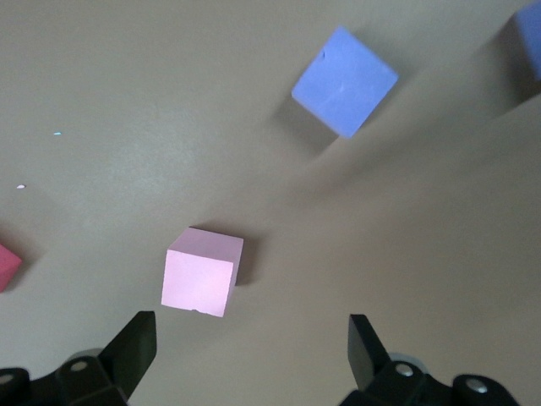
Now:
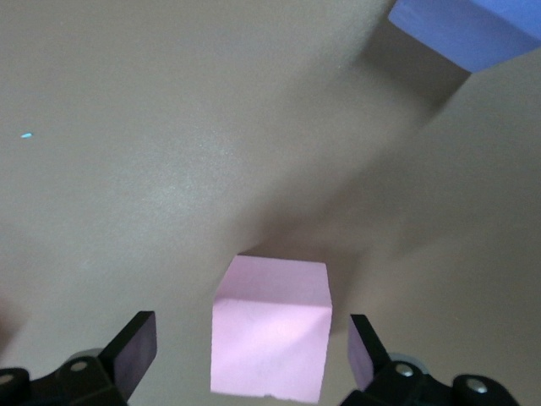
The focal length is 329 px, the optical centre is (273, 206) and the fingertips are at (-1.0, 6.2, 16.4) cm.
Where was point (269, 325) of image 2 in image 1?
[198, 269]
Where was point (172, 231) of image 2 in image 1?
[148, 207]
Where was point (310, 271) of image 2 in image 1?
[232, 242]
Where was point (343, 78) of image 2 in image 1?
[263, 127]
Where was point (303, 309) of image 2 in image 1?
[220, 262]
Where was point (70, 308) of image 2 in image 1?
[74, 250]
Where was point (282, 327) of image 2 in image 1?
[206, 271]
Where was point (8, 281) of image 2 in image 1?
[34, 227]
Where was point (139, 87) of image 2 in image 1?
[135, 113]
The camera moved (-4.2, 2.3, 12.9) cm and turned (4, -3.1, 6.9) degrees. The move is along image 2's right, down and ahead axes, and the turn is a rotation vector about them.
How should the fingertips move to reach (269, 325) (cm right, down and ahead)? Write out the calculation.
In image 1: (198, 269)
Lens distortion: small
With the camera's turn undone = (198, 269) rotated by (-4, 3.1, -6.9) degrees = (225, 300)
Disparity in x = 225 - 269 = -44 px
Pixels from centre = 225 - 273 = -48 px
Depth = (focal length · move right - pixels from centre · move ahead) / disparity = (329 · (-4.2) - (-48) · 12.9) / (-44) = (-1381.8 - (-619.2)) / (-44) = -762.6 / (-44) = 17.3 cm
Right of the camera = (x - centre x) · depth / focal length = (269 - 273) · 17.3 / 329 = -0.2 cm
Down from the camera = (y - centre y) · depth / focal length = (325 - 206) · 17.3 / 329 = 6.3 cm
From the fingertips = (right, down, depth) - fingertips = (-0.2, 6.3, 17.3) - (-1.0, 6.2, 16.4) = (0.8, 0.1, 0.9) cm
Would the fingertips close on that exact spot? maybe
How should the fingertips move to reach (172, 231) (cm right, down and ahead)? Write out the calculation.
In image 1: (148, 207)
Lens distortion: small
With the camera's turn undone = (148, 207) rotated by (-4, 3.1, -6.9) degrees = (170, 243)
Disparity in y = 243 - 231 = 12 px
Pixels from centre = 243 - 206 = 37 px
Depth = (focal length · move down - pixels from centre · move ahead) / disparity = (329 · 2.3 - 37 · 12.9) / 12 = (756.7 - 477.3) / 12 = 279.4 / 12 = 23.3 cm
Right of the camera = (x - centre x) · depth / focal length = (172 - 273) · 23.3 / 329 = -7.2 cm
Down from the camera = (y - centre y) · depth / focal length = (231 - 206) · 23.3 / 329 = 1.8 cm
From the fingertips = (right, down, depth) - fingertips = (-7.2, 1.8, 23.3) - (-1.0, 6.2, 16.4) = (-6.2, -4.4, 6.9) cm
Would the fingertips close on that exact spot? no
